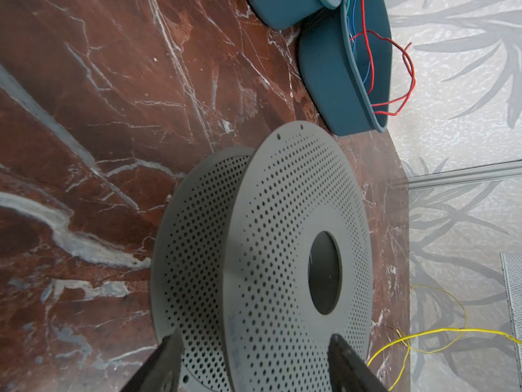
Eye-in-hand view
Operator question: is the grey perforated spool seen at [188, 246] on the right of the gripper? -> Nope.
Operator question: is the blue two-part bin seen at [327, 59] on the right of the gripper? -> Yep.
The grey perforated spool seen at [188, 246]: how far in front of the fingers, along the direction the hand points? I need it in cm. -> 7.2 cm more.
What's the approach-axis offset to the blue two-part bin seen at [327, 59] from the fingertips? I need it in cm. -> The blue two-part bin seen at [327, 59]: 24.1 cm.
